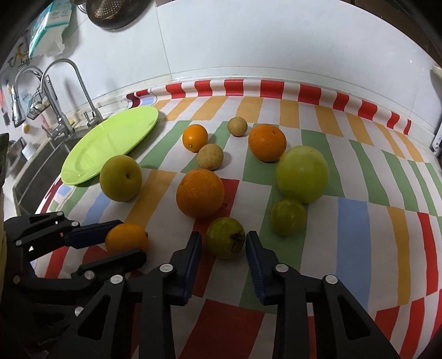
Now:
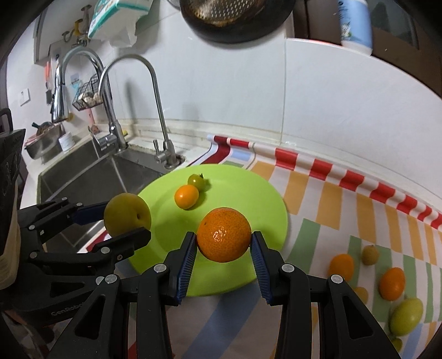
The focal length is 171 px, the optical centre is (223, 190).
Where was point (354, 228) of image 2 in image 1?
[229, 116]
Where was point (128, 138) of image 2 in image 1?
[74, 125]
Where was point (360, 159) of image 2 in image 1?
[239, 68]
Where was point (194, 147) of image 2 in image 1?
[118, 110]
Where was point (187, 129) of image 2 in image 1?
[110, 98]
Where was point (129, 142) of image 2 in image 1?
[75, 127]
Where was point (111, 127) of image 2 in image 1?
[59, 119]
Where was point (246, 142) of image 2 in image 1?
[146, 90]
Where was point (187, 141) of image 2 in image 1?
[113, 108]
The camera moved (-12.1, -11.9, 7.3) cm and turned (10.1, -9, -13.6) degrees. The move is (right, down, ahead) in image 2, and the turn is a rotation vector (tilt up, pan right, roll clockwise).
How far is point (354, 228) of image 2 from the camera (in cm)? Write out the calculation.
In image 1: (229, 116)
Lens distortion: too large to triangulate
Estimated depth ≈ 19.3 cm
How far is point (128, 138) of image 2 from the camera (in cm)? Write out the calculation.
In image 1: (74, 125)
Lens distortion: too large to triangulate
Estimated depth ≈ 53.9 cm
